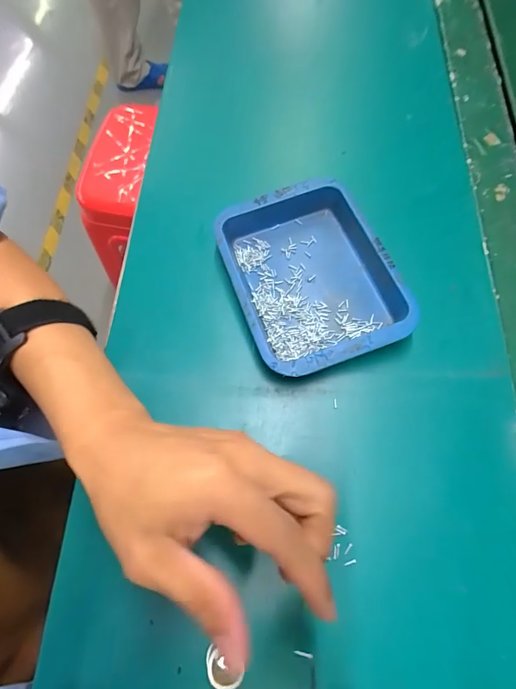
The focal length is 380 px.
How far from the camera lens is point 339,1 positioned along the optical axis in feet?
1.665

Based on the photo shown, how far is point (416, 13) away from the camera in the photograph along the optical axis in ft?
1.444

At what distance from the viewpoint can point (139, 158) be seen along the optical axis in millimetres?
718

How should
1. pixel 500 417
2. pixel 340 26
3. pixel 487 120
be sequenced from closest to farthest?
pixel 500 417 → pixel 487 120 → pixel 340 26

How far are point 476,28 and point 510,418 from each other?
0.431 meters

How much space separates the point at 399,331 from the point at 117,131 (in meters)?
0.735

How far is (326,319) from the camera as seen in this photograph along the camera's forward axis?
11.56 inches

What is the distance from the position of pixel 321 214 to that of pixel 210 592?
292 millimetres

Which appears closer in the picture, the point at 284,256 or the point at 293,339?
the point at 293,339

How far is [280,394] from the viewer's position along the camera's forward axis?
0.920 ft

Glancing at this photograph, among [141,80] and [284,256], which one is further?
[141,80]

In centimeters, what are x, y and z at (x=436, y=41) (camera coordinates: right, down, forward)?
(19.4, -32.8, 40.8)

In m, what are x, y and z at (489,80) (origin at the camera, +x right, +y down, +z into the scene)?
(0.237, -0.271, 0.386)

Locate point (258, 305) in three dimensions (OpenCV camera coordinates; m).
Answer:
(0.001, -0.031, 0.300)

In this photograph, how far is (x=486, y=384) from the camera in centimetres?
26.9

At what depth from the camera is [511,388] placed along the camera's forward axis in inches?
10.65

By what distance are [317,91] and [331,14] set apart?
6.26 inches

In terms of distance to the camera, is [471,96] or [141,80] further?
[141,80]

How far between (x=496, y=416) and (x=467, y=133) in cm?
27.3

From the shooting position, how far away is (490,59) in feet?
1.301

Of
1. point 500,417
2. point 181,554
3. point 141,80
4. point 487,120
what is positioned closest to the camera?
point 181,554

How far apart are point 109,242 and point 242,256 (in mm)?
544

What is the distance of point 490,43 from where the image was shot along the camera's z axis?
405 millimetres
